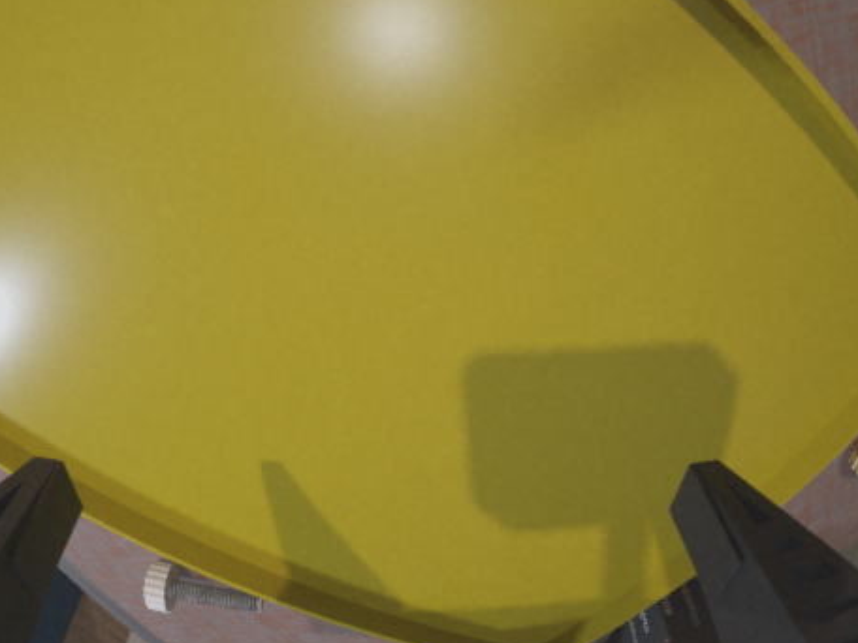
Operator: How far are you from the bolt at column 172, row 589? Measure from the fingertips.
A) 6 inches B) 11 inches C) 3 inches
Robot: A
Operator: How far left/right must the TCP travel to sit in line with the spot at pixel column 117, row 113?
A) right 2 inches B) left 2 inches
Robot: B
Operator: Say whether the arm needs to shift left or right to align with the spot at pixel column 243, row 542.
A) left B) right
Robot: A
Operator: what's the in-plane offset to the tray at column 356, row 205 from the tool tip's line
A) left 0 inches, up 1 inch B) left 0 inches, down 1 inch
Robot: A
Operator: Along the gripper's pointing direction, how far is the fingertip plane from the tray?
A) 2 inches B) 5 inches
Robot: A
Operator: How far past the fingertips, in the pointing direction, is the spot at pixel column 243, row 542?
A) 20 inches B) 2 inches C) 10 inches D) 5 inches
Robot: B
